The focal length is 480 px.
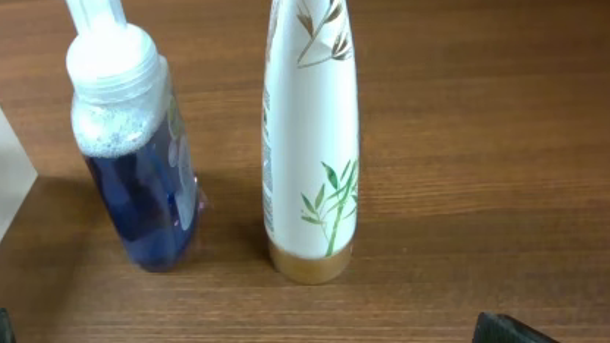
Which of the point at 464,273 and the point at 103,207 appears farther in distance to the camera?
the point at 103,207

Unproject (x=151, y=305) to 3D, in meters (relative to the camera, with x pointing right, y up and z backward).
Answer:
(-0.085, -0.074, -0.257)

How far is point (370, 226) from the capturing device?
0.30 metres

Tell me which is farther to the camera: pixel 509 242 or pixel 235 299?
pixel 509 242

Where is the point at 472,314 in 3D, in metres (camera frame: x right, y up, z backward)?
(0.085, -0.073, -0.255)

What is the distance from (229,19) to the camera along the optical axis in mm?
492

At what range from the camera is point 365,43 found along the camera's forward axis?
17.68 inches

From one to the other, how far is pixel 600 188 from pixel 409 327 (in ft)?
0.53

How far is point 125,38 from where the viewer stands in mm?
186

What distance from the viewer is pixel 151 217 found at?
0.774ft

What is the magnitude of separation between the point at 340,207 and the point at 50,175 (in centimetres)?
22.8

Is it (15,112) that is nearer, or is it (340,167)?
(340,167)

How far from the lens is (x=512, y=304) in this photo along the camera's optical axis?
0.851 feet

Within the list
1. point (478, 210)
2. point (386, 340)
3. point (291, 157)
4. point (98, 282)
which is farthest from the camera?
point (478, 210)

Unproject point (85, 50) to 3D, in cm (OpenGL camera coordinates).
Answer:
(-8.8, 4.9, -18.2)

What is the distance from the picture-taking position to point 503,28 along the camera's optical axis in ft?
1.51

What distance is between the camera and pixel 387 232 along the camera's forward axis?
0.961 ft

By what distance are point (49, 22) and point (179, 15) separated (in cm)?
15.0

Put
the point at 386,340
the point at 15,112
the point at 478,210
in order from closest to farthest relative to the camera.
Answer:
the point at 386,340 → the point at 478,210 → the point at 15,112

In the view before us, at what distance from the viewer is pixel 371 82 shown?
15.91 inches

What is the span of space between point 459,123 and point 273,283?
18.9 cm

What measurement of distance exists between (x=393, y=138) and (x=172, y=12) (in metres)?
0.30

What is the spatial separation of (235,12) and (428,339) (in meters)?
0.39
